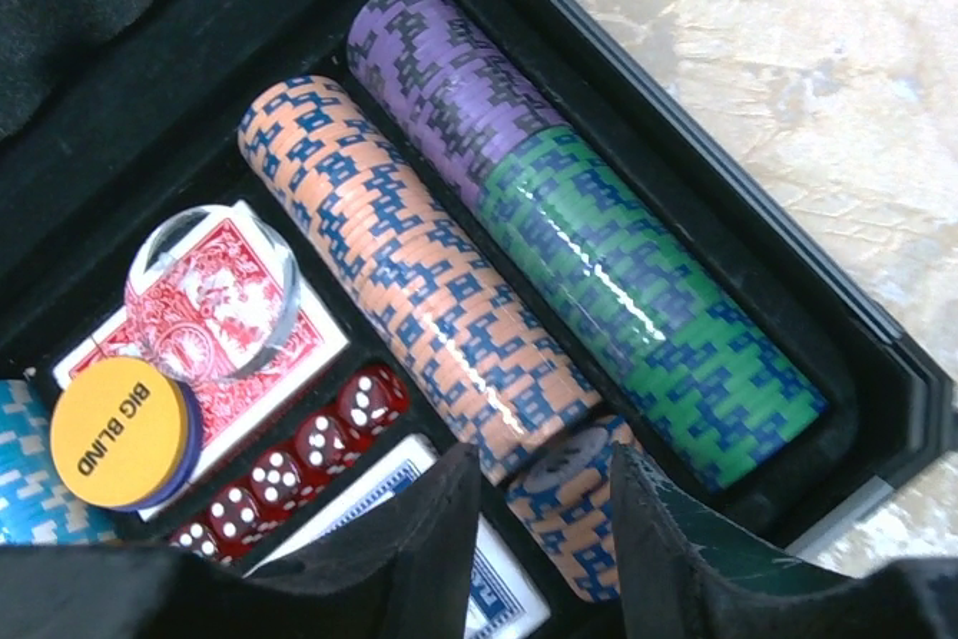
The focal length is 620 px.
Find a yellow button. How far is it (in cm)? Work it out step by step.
Pixel: (119, 429)
Edge pixels: (72, 492), (163, 374)
Span in the image = sqrt((163 - 72)^2 + (492 - 374)^2) = 149 px
Physical span ≈ 4.7 cm
Distance from the camera = focal length * physical span / span in the image = 620 * 4.7 / 149 = 19.6 cm
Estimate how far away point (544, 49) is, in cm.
18.3
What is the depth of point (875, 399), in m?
0.152
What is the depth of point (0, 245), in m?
0.188
